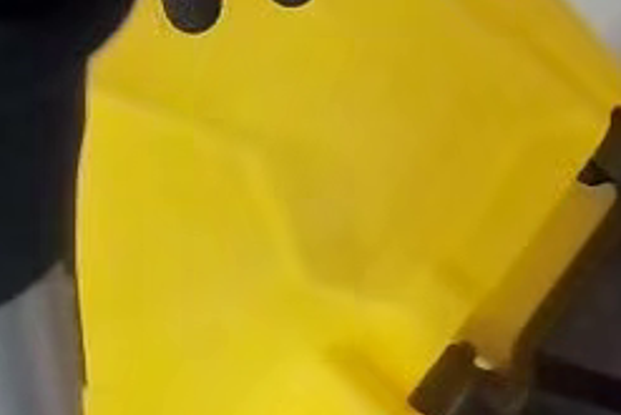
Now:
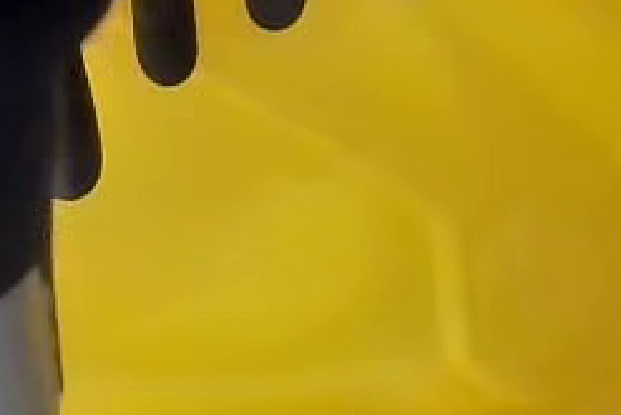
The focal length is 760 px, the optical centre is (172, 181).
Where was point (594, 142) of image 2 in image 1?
[375, 26]
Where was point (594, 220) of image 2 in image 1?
[387, 99]
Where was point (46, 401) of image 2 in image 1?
on the gripper
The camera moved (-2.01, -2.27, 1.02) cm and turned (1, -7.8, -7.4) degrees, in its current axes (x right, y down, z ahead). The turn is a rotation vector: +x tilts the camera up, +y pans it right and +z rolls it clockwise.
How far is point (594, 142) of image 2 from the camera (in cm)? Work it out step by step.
Match in image 1: (375, 26)
Lens distortion: small
Corrected for the turn = (375, 26) rotated by (-1, 7.8, 7.4) degrees = (508, 68)
Shift in x = 508 − 594 = -86 px
Pixels from centre = 508 − 172 = 336 px
Depth = (focal length × move right − pixels from centre × move ahead) ÷ shift = (760 × (-2.01) − 336 × 1.02) ÷ (-86) = (-1527.6 − 342.72) ÷ (-86) = -1870.32 ÷ (-86) = 21.7 cm
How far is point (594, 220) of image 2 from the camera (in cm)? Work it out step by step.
Match in image 1: (387, 99)
Lens distortion: small
Corrected for the turn = (387, 99) rotated by (-1, 7.8, 7.4) degrees = (512, 145)
Shift in x = 512 − 594 = -82 px
Pixels from centre = 512 − 172 = 340 px
Depth = (focal length × move right − pixels from centre × move ahead) ÷ shift = (760 × (-2.01) − 340 × 1.02) ÷ (-82) = (-1527.6 − 346.8) ÷ (-82) = -1874.4 ÷ (-82) = 22.9 cm
